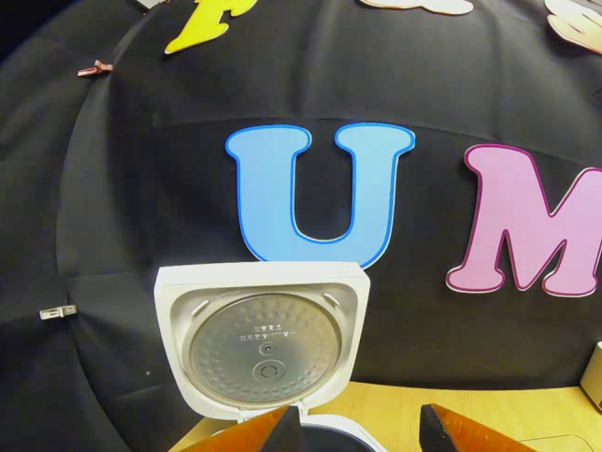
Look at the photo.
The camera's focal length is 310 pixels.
Operator: Say how far point (232,114) is from point (462,406).
[A] 124 inches
[B] 235 inches
[C] 65 inches
[D] 34 inches
Robot: D
Operator: Estimate the camera's range to point (333,258).
[A] 45 inches
[B] 21 inches
Robot: B
Operator: Is it point (462,406) or point (552,443) that's farther from the camera?
[A] point (462,406)
[B] point (552,443)
Robot: A
Operator: From point (413,324), how far is point (585,183)?
[A] 32 inches
[B] 6 inches
[C] 10 inches
[D] 18 inches
Robot: D
Operator: Work out how far point (564,231) is from the camera's viewpoint.
[A] 7 inches
[B] 32 inches
[C] 15 inches
Robot: C
Operator: How much distance separates the camera from point (413,324)?
[A] 10 inches
[B] 42 inches
[C] 20 inches
Robot: C
